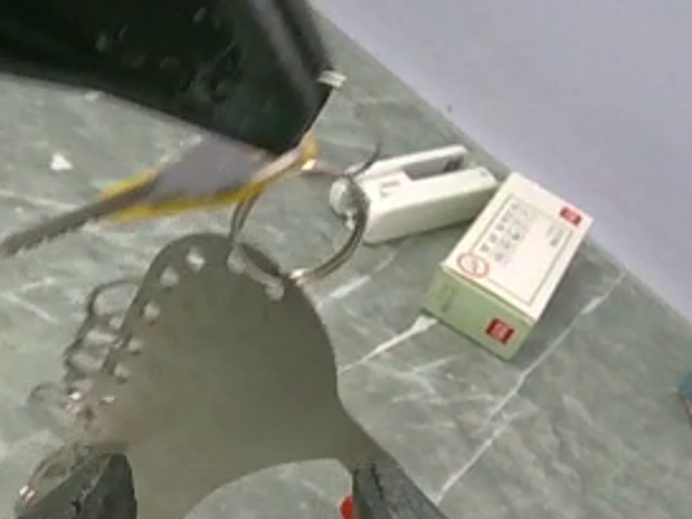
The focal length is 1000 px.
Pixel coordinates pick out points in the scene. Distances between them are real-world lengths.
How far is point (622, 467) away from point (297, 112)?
40.1 centimeters

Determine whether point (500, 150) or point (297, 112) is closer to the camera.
point (297, 112)

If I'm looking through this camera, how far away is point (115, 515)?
13.2 centimeters

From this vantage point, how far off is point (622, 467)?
49.8 centimeters

